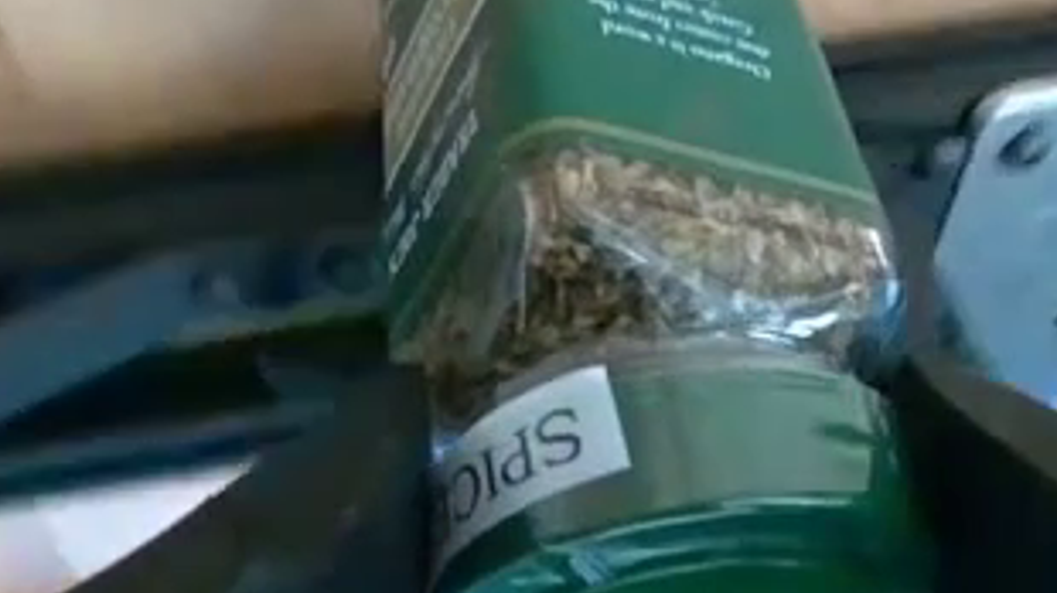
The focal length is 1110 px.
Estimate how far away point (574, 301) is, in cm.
9.4
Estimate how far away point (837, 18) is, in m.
0.19
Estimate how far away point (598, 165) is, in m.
0.10
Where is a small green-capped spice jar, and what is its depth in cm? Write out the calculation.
Position in the image: (676, 536)
Opposite edges: (434, 563), (900, 475)
Size in the image = √((900 - 434)² + (563 - 475)²) = 474 px
True size ≈ 3.8 cm
Distance = focal length × true size / size in the image = 1110 × 3.8 / 474 = 8.9 cm
